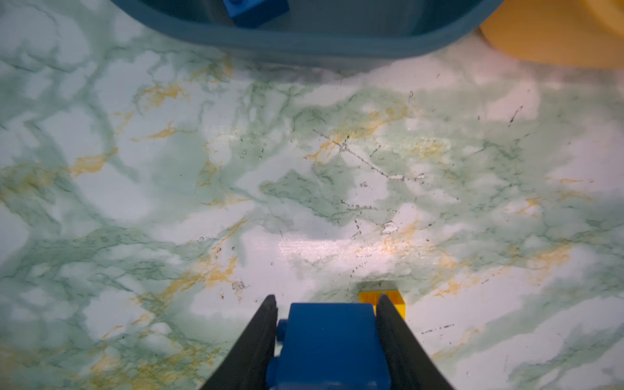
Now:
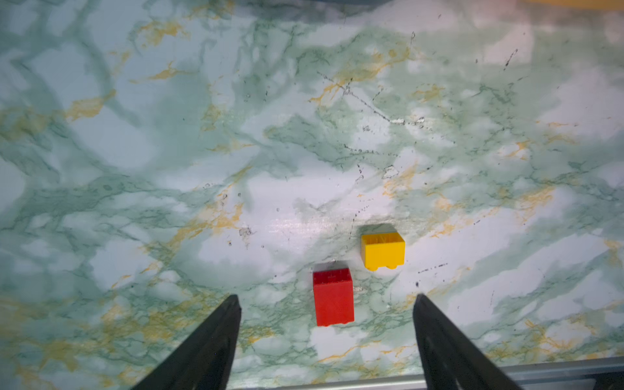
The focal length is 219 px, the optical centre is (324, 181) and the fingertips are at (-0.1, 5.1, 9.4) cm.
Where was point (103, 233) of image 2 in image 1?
[98, 284]
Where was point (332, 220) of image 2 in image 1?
[328, 276]
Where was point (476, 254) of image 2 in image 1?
[485, 315]
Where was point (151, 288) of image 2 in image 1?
[141, 340]
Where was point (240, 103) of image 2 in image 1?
[237, 159]
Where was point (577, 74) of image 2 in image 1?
[589, 130]
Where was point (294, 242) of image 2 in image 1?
[288, 297]
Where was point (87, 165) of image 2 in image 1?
[87, 217]
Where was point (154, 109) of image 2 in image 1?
[153, 165]
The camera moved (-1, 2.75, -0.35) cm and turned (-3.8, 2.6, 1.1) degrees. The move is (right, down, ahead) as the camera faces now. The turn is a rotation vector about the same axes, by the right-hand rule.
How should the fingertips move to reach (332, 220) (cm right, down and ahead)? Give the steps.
Match in image 1: (328, 276)
Lens distortion: small, but non-square pixels can throw off triangulation
Depth ≈ 17.7 cm
Right of the camera ≈ 0.6 cm
Down from the camera ≈ 3.0 cm
From the fingertips = (right, down, depth) - fingertips = (0.6, 3.0, 17.7) - (-0.1, 5.1, 9.4) = (0.7, -2.1, 8.3) cm
Would the fingertips close on that exact spot? no
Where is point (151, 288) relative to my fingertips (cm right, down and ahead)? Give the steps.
Match in image 1: (141, 340)
Lens distortion: small, but non-square pixels can throw off triangulation
Depth ≈ 17.8 cm
Right of the camera ≈ -14.2 cm
Down from the camera ≈ 8.2 cm
From the fingertips = (right, down, depth) - fingertips = (-14.2, 8.2, 17.8) - (-0.1, 5.1, 9.4) = (-14.1, 3.1, 8.4) cm
Would the fingertips close on that exact spot? no
